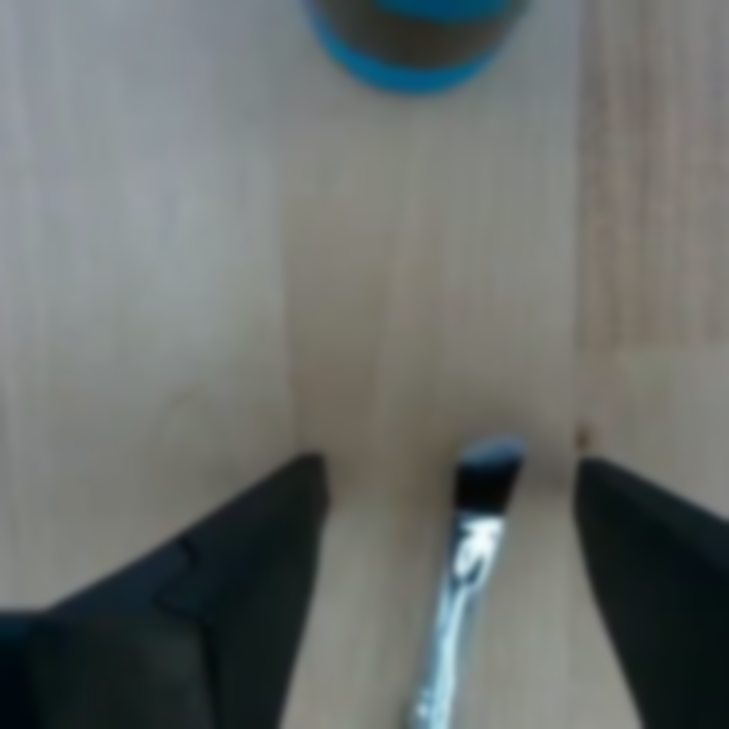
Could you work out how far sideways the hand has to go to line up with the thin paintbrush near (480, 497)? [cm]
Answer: 0.4 centimetres right
